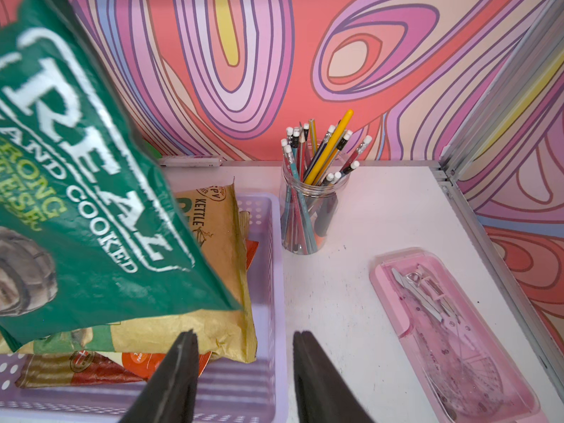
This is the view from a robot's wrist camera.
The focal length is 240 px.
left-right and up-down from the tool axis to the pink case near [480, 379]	right 26.6 centimetres / down 20.1 centimetres
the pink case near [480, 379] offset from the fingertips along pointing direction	10.6 centimetres
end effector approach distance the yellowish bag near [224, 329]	9.3 centimetres
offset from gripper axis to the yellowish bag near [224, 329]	left 2.6 centimetres / down 10.8 centimetres
